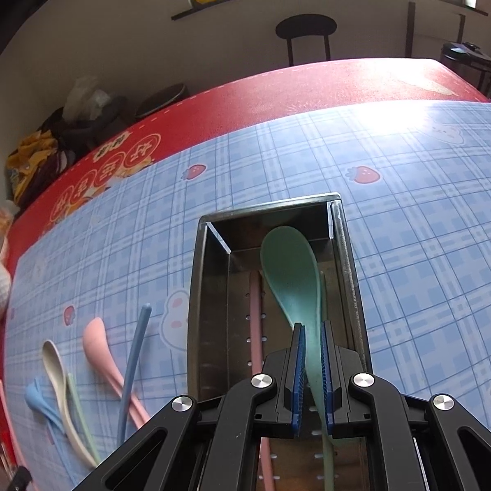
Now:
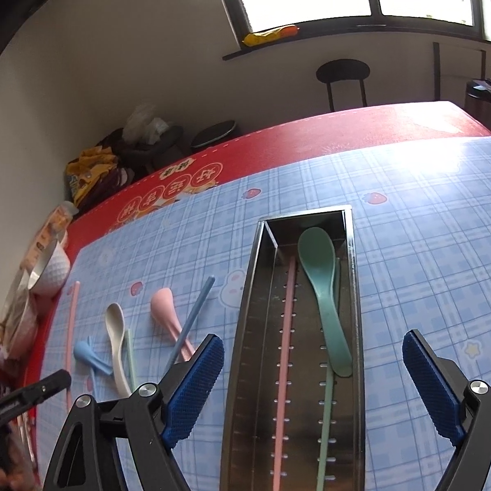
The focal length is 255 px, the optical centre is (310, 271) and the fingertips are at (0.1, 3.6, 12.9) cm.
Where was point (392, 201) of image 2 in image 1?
[387, 179]
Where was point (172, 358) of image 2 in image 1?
[121, 418]
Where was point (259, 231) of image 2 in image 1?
[202, 237]
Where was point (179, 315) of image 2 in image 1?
[118, 359]
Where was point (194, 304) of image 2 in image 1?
[132, 344]
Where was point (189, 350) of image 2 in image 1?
[139, 411]
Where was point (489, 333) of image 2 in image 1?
out of view
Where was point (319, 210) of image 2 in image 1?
[287, 198]
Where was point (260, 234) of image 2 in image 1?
[203, 240]
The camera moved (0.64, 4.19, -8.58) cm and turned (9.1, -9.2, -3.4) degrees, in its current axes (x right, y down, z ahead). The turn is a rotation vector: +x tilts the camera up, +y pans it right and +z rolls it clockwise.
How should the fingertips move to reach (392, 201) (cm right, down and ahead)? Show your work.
Same point in image 1: (387, 179)
Lens distortion: small
Without the rotation = (387, 179) rotated by (-9.1, 9.2, 3.4) degrees = (434, 224)
Disparity in x = 434 - 392 = 42 px
Pixels from centre = 434 - 310 = 124 px
Depth = (focal length * move right - pixels from centre * move ahead) / disparity = (255 * 0.64 - 124 * (-8.58)) / 42 = (163.2 - (-1063.92)) / 42 = 1227.12 / 42 = 29.2 cm
Right of the camera ≈ 10.1 cm
Down from the camera ≈ -8.6 cm
From the fingertips = (right, down, depth) - fingertips = (10.1, -8.6, 29.2) - (0.1, 3.6, 12.9) = (10.0, -12.2, 16.3) cm
Would the fingertips close on that exact spot? no
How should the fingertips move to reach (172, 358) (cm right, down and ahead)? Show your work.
Same point in image 1: (121, 418)
Lens distortion: too large to triangulate
Depth ≈ 21.6 cm
Right of the camera ≈ -13.8 cm
Down from the camera ≈ 8.7 cm
From the fingertips = (right, down, depth) - fingertips = (-13.8, 8.7, 21.6) - (0.1, 3.6, 12.9) = (-13.9, 5.1, 8.7) cm
Would the fingertips close on that exact spot? no
